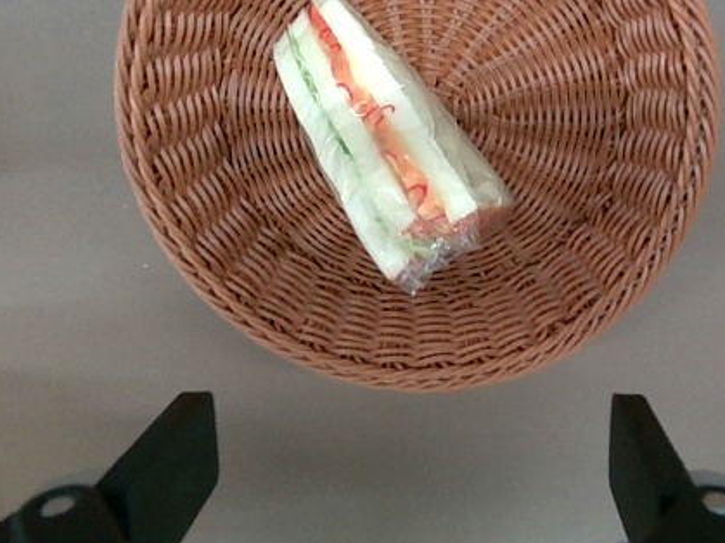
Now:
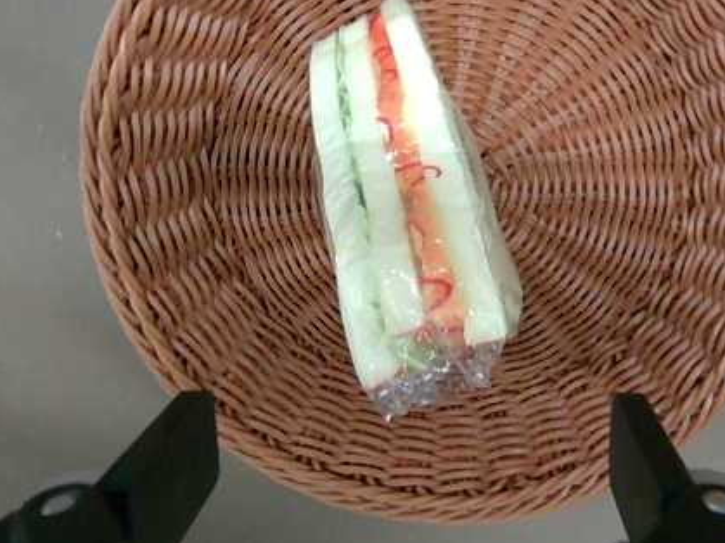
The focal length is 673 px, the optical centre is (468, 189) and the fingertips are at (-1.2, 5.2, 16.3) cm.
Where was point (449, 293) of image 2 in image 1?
[425, 191]
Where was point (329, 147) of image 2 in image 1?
[310, 120]
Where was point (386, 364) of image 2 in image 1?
[399, 258]
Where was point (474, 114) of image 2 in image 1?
[418, 54]
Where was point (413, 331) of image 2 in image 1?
[409, 227]
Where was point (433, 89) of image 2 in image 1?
[369, 47]
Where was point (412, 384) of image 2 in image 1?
[424, 267]
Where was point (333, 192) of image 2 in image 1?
[323, 152]
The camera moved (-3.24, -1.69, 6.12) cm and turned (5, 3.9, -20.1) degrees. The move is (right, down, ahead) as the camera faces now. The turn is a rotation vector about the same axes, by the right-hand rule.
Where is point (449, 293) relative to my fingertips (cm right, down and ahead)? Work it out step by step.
Match in image 1: (425, 191)
Lens distortion: small
With the camera's turn undone = (425, 191) rotated by (-5, -3.9, 20.1) degrees = (371, 226)
Shift in x = 371 - 449 = -78 px
Pixels from centre = 371 - 468 = -97 px
Depth = (focal length · move right - pixels from centre · move ahead) / shift = (673 · (-3.24) - (-97) · 6.12) / (-78) = (-2180.52 - (-593.64)) / (-78) = -1586.88 / (-78) = 20.3 cm
Right of the camera = (x - centre x) · depth / focal length = (449 - 468) · 20.3 / 673 = -0.6 cm
Down from the camera = (y - centre y) · depth / focal length = (293 - 189) · 20.3 / 673 = 3.1 cm
From the fingertips = (right, down, depth) - fingertips = (-0.6, 3.1, 20.3) - (-1.2, 5.2, 16.3) = (0.6, -2.1, 4.0) cm
Between the fingers? no
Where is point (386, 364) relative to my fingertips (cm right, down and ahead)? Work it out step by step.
Match in image 1: (399, 258)
Lens distortion: small
With the camera's turn undone = (399, 258) rotated by (-5, -3.9, 20.1) degrees = (322, 281)
Shift in y = 281 - 364 = -83 px
Pixels from centre = 281 - 189 = 92 px
Depth = (focal length · move down - pixels from centre · move ahead) / shift = (673 · (-1.69) - 92 · 6.12) / (-83) = (-1137.37 - 563.04) / (-83) = -1700.41 / (-83) = 20.5 cm
Right of the camera = (x - centre x) · depth / focal length = (386 - 468) · 20.5 / 673 = -2.5 cm
Down from the camera = (y - centre y) · depth / focal length = (364 - 189) · 20.5 / 673 = 5.3 cm
From the fingertips = (right, down, depth) - fingertips = (-2.5, 5.3, 20.5) - (-1.2, 5.2, 16.3) = (-1.3, 0.1, 4.2) cm
Between the fingers? no
